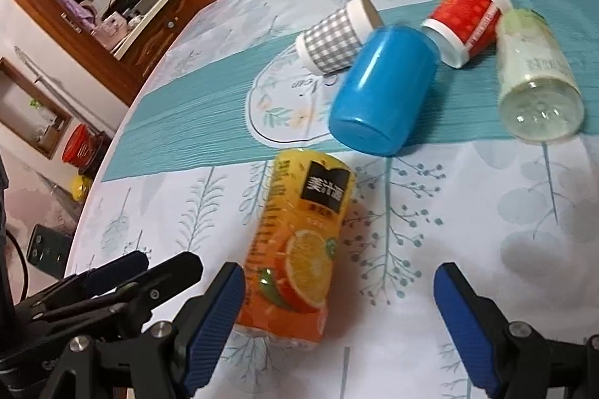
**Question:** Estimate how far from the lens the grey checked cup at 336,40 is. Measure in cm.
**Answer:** around 28.1 centimeters

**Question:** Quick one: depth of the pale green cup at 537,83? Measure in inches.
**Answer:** around 6.4 inches

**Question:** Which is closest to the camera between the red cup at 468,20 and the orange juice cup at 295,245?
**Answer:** the orange juice cup

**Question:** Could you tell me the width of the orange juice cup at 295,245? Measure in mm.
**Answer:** around 54 millimeters

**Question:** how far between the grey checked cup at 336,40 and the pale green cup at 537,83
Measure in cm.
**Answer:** around 19.1 centimeters

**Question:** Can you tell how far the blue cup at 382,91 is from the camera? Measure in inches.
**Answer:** around 8.6 inches

